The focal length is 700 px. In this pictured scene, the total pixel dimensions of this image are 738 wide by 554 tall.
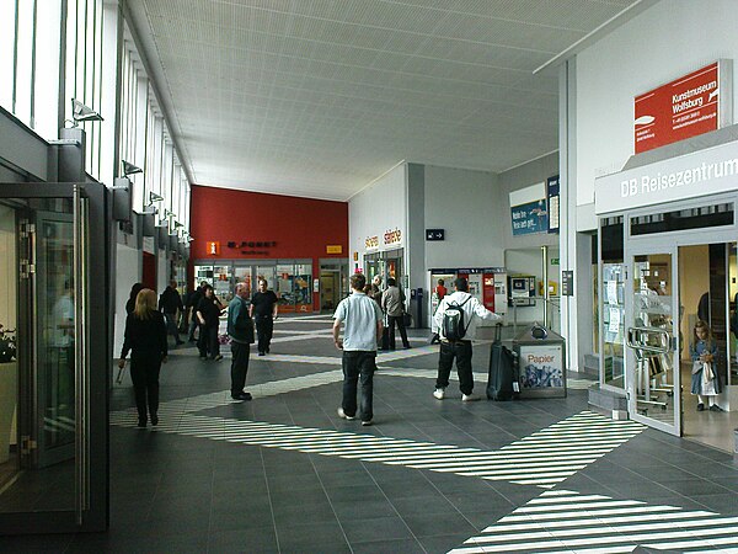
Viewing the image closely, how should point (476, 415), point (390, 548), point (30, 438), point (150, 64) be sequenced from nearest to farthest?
point (390, 548) < point (30, 438) < point (476, 415) < point (150, 64)

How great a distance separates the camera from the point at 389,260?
22.0 metres

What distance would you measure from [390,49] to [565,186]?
133 inches

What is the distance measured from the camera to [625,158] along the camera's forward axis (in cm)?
894

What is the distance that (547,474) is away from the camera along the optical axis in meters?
5.13

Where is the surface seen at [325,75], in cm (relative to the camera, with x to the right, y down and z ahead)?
(-78, -358, 1245)

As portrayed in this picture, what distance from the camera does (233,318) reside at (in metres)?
8.09

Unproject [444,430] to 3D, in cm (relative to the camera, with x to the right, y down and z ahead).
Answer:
(72, 146, 664)

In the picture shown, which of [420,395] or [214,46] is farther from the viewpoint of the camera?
[214,46]

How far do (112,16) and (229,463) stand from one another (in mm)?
8085

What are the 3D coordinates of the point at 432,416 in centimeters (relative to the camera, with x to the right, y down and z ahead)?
(66, 146, 729)

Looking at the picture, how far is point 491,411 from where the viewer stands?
7.56 metres

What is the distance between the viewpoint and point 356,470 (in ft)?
17.2

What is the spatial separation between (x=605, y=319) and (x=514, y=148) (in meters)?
10.1

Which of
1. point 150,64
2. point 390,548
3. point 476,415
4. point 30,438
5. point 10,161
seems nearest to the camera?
point 390,548

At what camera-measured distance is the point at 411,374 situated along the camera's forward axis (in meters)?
10.4

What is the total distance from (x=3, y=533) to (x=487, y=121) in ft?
41.4

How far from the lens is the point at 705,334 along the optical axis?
764cm

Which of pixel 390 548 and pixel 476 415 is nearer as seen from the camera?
pixel 390 548

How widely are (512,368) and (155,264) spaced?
35.2 feet

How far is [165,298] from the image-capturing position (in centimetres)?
1484

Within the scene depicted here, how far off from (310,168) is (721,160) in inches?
720

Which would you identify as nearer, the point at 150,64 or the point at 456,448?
the point at 456,448
